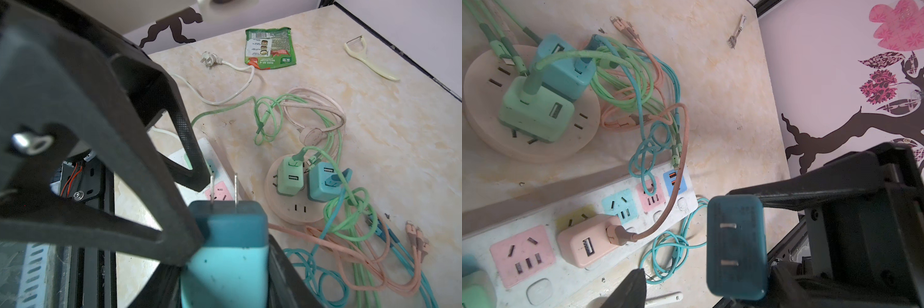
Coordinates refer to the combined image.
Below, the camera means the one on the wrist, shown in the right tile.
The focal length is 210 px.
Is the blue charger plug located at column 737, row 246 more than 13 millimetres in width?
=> yes
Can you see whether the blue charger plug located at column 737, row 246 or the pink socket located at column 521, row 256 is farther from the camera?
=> Looks like the pink socket.
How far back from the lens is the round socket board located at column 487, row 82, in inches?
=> That's 6.6 inches.
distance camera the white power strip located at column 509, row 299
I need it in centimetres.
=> 15.6 centimetres, roughly.
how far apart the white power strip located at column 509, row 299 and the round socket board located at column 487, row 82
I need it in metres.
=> It comes to 0.161 metres.
